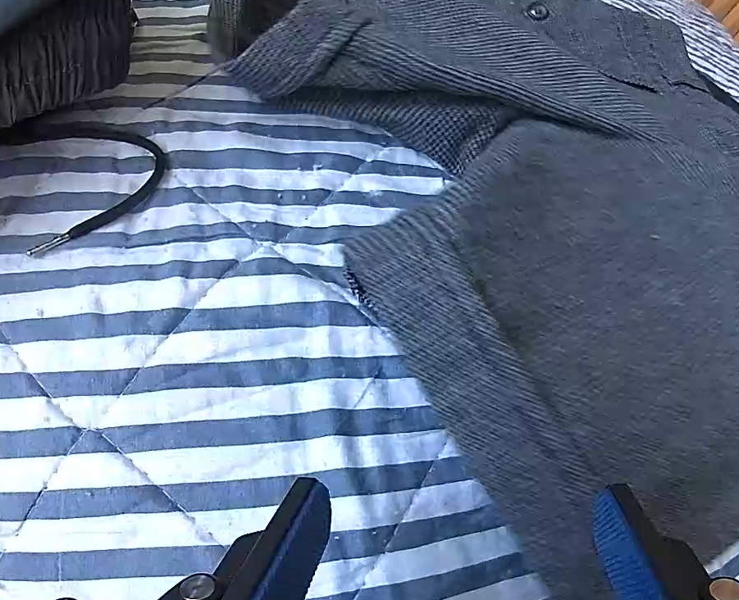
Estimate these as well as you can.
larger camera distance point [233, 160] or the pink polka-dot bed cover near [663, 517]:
not in view
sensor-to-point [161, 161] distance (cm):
21.6
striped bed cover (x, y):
[49, 385]
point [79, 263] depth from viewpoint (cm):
18.4
